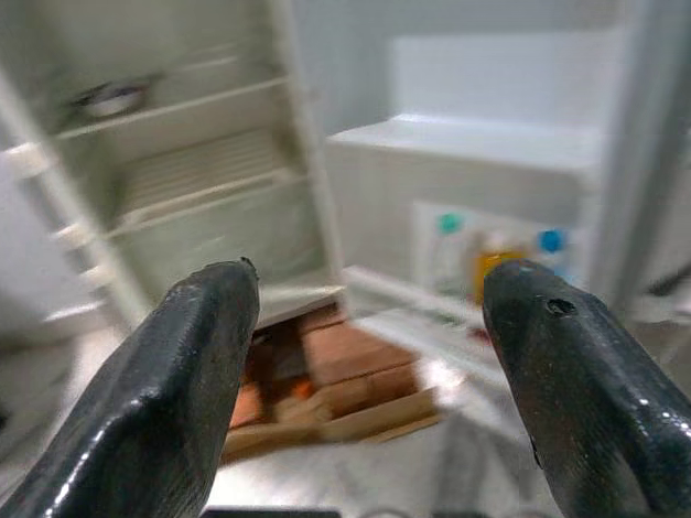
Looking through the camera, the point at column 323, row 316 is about 0.92 meters away.
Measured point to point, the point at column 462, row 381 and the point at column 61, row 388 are 0.99 meters apart.
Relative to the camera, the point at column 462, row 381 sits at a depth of 0.97 meters.
